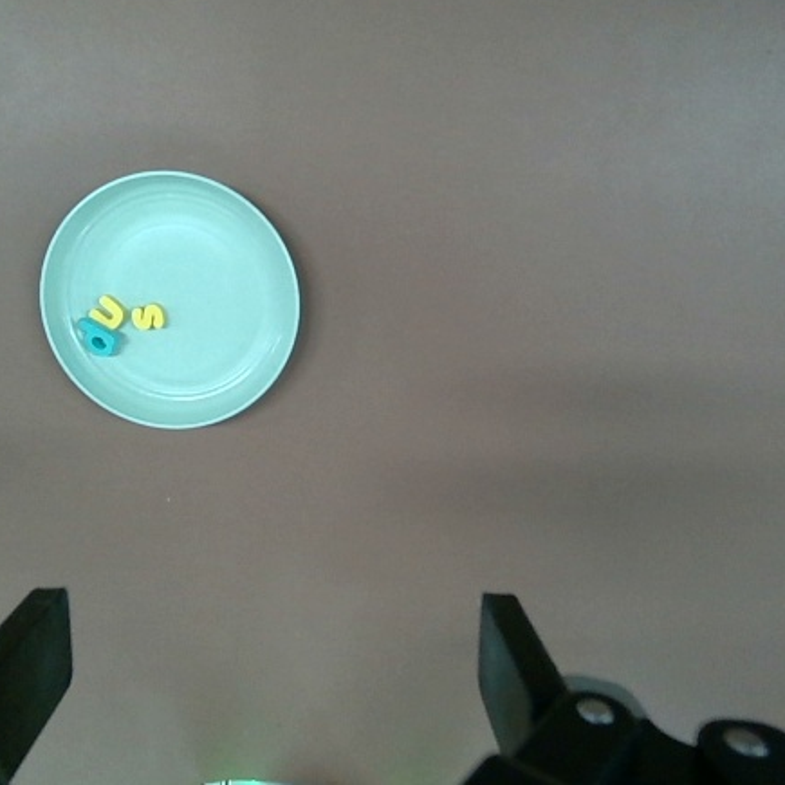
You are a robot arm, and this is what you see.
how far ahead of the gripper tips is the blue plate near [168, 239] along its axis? 39.6 centimetres
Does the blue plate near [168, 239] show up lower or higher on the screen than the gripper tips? higher
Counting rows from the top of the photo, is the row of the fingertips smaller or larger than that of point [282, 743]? smaller
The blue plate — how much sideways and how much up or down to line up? 10.9 centimetres left and 10.5 centimetres up
